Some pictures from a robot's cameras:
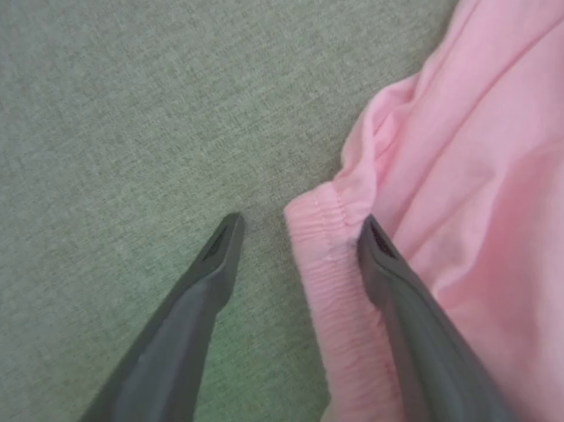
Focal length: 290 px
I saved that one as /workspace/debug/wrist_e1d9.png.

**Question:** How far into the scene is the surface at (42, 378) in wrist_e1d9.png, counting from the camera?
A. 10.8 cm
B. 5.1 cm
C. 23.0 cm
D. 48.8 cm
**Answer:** A. 10.8 cm

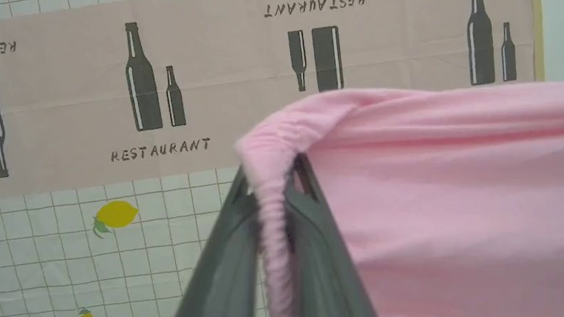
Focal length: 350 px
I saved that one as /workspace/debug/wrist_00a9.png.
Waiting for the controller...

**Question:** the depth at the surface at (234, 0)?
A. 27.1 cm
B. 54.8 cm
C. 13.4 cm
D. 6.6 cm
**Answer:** B. 54.8 cm

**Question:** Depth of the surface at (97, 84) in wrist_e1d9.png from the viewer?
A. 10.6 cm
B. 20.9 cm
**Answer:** A. 10.6 cm

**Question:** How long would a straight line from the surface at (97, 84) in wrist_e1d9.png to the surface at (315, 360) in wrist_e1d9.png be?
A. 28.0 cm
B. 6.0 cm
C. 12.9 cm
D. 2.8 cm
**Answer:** C. 12.9 cm

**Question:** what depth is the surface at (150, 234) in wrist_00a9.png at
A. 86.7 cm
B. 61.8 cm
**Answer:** B. 61.8 cm

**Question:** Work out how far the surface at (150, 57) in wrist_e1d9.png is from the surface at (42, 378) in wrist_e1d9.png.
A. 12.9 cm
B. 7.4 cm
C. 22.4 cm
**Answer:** A. 12.9 cm

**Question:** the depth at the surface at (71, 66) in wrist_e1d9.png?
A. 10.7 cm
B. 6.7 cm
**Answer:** A. 10.7 cm

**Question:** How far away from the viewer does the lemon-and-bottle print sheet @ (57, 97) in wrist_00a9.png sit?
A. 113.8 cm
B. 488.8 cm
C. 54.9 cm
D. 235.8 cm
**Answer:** C. 54.9 cm

